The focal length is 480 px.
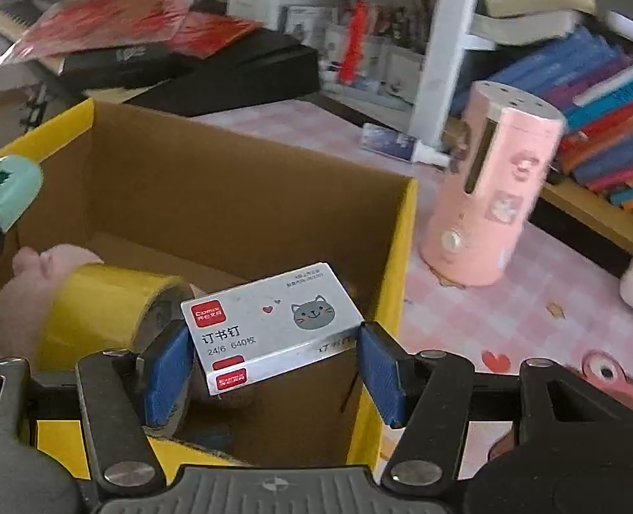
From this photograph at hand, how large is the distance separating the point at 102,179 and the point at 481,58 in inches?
19.78

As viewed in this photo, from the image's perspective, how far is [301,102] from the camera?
70.3 cm

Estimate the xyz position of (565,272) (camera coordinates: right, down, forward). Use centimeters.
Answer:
(26.1, 2.1, 46.3)

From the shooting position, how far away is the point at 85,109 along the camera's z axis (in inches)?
11.94

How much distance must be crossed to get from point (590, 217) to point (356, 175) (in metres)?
0.357

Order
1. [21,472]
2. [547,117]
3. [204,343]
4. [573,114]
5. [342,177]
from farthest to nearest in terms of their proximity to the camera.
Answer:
[573,114]
[547,117]
[342,177]
[204,343]
[21,472]

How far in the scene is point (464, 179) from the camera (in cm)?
36.9

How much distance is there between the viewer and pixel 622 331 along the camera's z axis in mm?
400

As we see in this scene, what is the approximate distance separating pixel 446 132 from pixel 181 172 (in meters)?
0.396

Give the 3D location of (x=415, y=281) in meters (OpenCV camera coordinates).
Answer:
(0.084, 0.021, 0.408)

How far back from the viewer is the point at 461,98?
60.1cm

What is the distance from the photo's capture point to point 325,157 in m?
0.299

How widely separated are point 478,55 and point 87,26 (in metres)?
0.668

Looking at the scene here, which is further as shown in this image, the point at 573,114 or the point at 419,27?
the point at 419,27

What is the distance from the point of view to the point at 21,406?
0.069 meters

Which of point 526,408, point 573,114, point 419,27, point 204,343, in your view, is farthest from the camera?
point 419,27

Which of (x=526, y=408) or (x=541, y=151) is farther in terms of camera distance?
(x=541, y=151)

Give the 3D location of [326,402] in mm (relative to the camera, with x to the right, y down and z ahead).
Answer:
(7, 90, 292)

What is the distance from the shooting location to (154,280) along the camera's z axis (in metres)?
0.196

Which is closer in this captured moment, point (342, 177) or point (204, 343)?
point (204, 343)

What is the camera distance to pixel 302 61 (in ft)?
2.329

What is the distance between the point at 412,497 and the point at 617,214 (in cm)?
58.6

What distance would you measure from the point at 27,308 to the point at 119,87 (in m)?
0.505
